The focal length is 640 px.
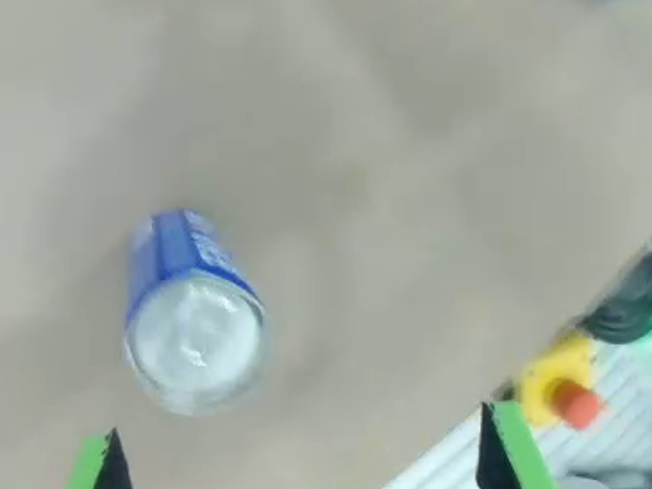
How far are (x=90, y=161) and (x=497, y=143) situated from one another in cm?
23.7

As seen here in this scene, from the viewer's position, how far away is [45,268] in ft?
1.068

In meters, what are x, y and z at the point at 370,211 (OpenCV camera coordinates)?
(0.026, -0.019, 0.371)

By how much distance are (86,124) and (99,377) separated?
5.63 inches

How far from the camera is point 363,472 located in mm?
413

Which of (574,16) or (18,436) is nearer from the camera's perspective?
(18,436)

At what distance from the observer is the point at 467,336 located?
411 mm

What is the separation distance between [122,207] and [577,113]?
0.947 feet

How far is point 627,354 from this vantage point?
0.635 meters

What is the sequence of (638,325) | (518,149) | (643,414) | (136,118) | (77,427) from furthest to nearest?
(643,414) → (638,325) → (518,149) → (77,427) → (136,118)

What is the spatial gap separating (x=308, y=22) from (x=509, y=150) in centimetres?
14.8

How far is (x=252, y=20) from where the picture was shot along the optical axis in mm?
326

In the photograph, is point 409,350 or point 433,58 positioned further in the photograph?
point 409,350

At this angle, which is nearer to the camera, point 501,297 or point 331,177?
point 331,177

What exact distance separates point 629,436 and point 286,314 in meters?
0.510

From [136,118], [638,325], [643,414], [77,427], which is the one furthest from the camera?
[643,414]

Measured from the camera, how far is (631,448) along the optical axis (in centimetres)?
67.4

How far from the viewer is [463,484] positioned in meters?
0.613

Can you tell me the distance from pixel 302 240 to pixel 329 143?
56 mm

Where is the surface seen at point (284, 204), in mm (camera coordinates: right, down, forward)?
(-23, -22, 355)

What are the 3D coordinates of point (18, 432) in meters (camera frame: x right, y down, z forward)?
(-0.181, 0.112, 0.341)

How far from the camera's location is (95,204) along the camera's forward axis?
0.326m

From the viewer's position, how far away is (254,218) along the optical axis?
1.157 feet
